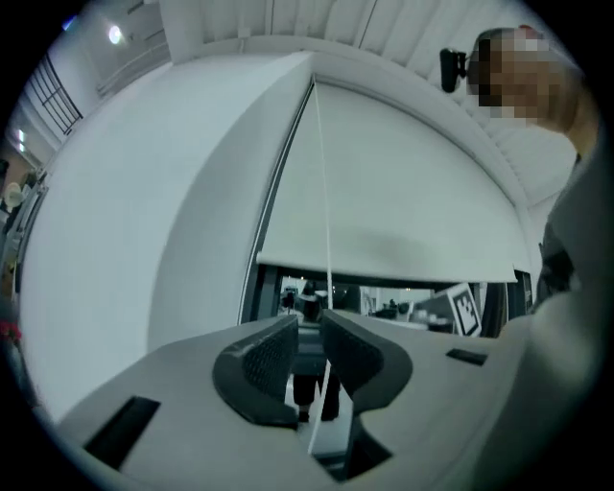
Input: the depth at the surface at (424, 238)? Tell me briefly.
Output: The depth of the surface at (424, 238) is 363 mm.
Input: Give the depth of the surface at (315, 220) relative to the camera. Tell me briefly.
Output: The surface at (315, 220) has a depth from the camera of 336 mm.
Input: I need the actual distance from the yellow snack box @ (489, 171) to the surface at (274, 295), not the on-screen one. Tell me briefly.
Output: No yellow snack box in view, so I can't say.
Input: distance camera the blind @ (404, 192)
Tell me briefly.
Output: The blind @ (404, 192) is at a depth of 409 mm.
